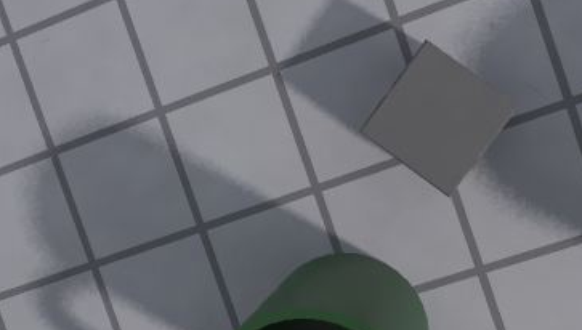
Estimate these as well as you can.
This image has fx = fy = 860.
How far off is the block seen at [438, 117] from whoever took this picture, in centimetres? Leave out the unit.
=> 29.5
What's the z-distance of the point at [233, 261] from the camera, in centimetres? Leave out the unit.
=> 35.1
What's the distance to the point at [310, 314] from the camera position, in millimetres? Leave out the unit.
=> 245
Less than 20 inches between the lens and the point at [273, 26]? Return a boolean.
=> true
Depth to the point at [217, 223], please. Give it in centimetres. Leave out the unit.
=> 35.1
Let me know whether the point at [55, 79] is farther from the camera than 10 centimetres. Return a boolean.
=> true
